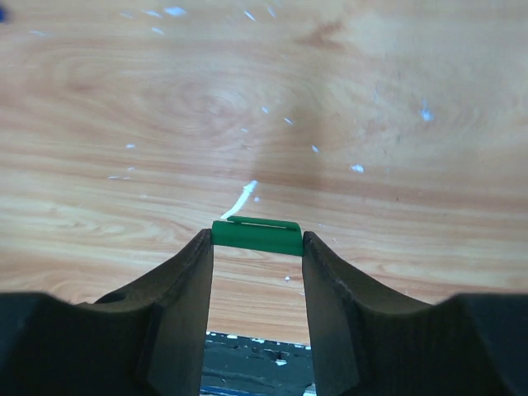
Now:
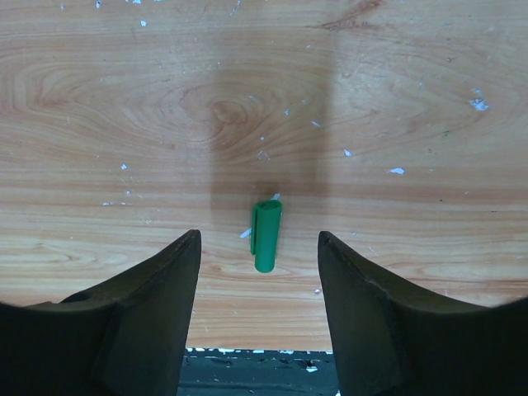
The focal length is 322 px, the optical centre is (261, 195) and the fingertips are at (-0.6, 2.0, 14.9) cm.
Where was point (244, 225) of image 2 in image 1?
[225, 206]
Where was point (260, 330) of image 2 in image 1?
[234, 314]
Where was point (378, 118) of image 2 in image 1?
[340, 120]
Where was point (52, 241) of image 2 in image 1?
[64, 207]
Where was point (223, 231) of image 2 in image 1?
[207, 211]
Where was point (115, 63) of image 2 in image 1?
[132, 59]
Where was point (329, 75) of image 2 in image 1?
[299, 81]
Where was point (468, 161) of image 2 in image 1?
[419, 164]
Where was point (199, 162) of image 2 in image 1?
[190, 147]
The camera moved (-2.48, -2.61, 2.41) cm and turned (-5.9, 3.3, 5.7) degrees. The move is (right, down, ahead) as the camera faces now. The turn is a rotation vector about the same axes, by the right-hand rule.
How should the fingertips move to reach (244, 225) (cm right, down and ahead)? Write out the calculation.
Match in image 1: (225, 206)
Lens distortion: small
Without the rotation = (225, 206) rotated by (5.9, -3.3, -5.7) degrees = (206, 177)
Disparity in y = 177 - 225 = -48 px
Pixels from centre = 177 - 195 = -18 px
Depth = (focal length * move down - pixels from centre * move ahead) / disparity = (322 * (-2.61) - (-18) * 2.41) / (-48) = (-840.42 - (-43.38)) / (-48) = -797.04 / (-48) = 16.6 cm
Right of the camera = (x - centre x) * depth / focal length = (244 - 261) * 16.6 / 322 = -0.9 cm
Down from the camera = (y - centre y) * depth / focal length = (225 - 195) * 16.6 / 322 = 1.5 cm
From the fingertips = (right, down, depth) - fingertips = (-0.9, 1.5, 16.6) - (-0.6, 2.0, 14.9) = (-0.3, -0.5, 1.7) cm
If I closed now, would that point be between the fingertips? maybe
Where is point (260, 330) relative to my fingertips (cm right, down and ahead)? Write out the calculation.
Match in image 1: (234, 314)
Lens distortion: small
Without the rotation = (234, 314) rotated by (5.9, -3.3, -5.7) degrees = (226, 281)
Disparity in y = 281 - 330 = -49 px
Pixels from centre = 281 - 195 = 86 px
Depth = (focal length * move down - pixels from centre * move ahead) / disparity = (322 * (-2.61) - 86 * 2.41) / (-49) = (-840.42 - 207.26) / (-49) = -1047.68 / (-49) = 21.4 cm
Right of the camera = (x - centre x) * depth / focal length = (260 - 261) * 21.4 / 322 = -0.1 cm
Down from the camera = (y - centre y) * depth / focal length = (330 - 195) * 21.4 / 322 = 9.0 cm
From the fingertips = (right, down, depth) - fingertips = (-0.1, 9.0, 21.4) - (-0.6, 2.0, 14.9) = (0.5, 7.0, 6.5) cm
If I closed now, would that point be between the fingertips? no
